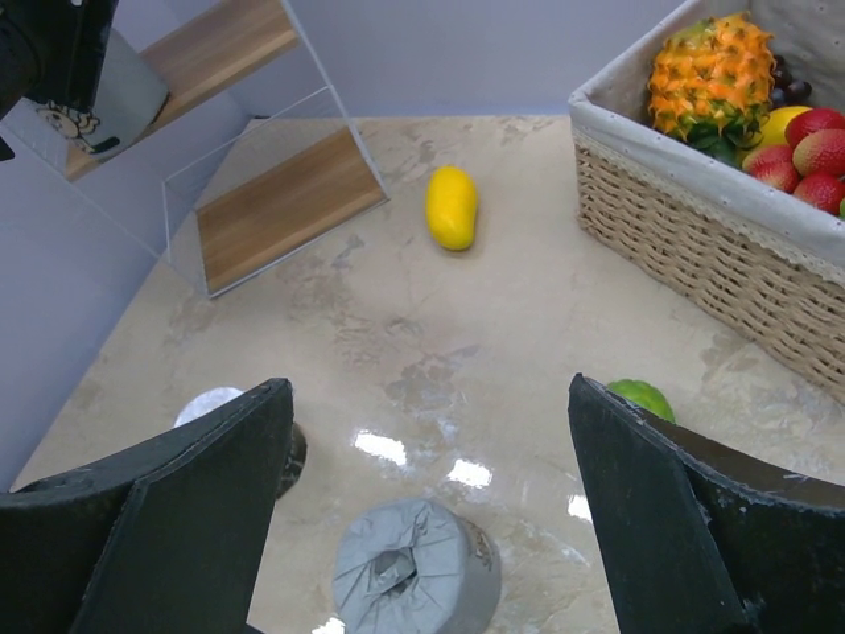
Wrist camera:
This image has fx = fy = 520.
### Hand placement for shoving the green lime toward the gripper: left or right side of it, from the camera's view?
right

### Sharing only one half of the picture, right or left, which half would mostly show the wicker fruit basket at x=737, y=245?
right

